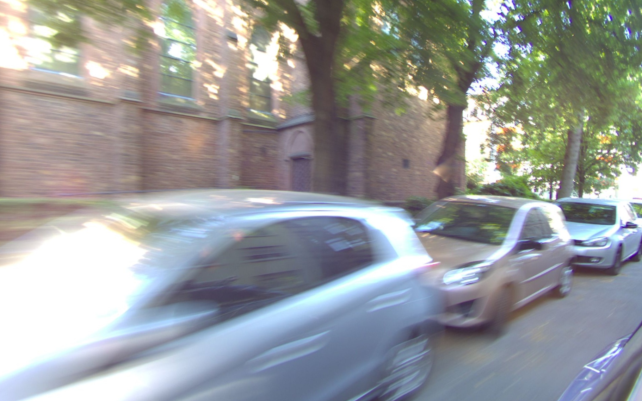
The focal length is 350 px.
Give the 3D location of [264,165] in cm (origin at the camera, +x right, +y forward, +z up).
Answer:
(-331, 2038, 199)

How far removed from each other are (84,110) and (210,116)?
5.63 metres

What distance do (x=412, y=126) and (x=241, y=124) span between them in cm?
1036

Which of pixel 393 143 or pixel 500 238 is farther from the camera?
pixel 393 143

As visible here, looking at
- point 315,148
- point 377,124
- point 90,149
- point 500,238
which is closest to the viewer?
point 500,238

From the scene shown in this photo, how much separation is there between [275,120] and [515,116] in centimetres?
1260

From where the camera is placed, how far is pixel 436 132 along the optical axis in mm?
23494

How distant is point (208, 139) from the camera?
1808 cm

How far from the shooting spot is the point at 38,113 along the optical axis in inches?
532

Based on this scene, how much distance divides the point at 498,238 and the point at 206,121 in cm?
1655

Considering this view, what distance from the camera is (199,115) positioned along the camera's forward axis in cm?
1773

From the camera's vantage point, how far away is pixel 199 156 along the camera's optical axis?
1782 cm

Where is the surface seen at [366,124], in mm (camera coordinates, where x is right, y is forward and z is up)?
(2219, 17102, 3575)

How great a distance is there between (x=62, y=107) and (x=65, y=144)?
1.41 m

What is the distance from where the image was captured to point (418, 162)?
2220 centimetres

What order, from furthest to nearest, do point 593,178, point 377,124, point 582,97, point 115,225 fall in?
point 593,178 → point 377,124 → point 582,97 → point 115,225

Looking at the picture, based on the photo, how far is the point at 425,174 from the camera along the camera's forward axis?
2270 cm

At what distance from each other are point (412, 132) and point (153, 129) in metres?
14.7

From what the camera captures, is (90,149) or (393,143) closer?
(90,149)

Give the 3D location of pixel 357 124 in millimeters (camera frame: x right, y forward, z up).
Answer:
(1828, 17422, 3639)

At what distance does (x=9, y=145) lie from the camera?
42.6 feet

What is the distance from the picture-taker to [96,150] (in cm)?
1484

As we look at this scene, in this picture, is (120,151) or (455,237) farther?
(120,151)
